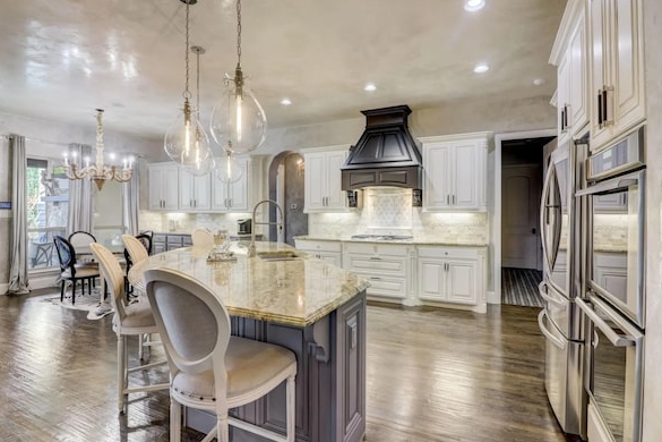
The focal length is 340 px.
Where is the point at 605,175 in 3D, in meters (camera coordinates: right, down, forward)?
(1.26, -0.21, 1.51)

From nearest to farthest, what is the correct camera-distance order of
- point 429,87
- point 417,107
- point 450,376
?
point 450,376 → point 429,87 → point 417,107

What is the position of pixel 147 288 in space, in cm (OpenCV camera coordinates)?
(-69, 26, 131)

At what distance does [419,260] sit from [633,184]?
12.0 feet

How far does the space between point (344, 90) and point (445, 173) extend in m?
1.86

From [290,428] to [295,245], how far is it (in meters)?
4.28

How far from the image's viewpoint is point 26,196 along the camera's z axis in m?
5.87

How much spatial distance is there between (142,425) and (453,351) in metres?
2.63

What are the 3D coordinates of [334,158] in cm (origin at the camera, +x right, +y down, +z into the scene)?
(6, -105, 568)

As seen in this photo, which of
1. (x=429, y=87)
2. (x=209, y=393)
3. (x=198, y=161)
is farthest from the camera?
(x=429, y=87)

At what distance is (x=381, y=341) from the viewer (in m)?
3.54

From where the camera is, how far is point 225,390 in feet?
4.42

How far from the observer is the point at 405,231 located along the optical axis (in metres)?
5.51

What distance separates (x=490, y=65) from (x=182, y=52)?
10.7 feet

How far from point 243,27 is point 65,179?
553 centimetres

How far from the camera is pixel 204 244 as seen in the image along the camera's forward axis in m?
3.94

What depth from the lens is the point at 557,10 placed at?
8.79ft

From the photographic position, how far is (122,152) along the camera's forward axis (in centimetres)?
724

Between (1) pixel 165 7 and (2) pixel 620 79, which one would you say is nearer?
(2) pixel 620 79

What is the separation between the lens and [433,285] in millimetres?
4742

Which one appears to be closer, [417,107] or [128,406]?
[128,406]

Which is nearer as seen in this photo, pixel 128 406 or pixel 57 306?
pixel 128 406

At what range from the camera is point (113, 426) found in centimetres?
217
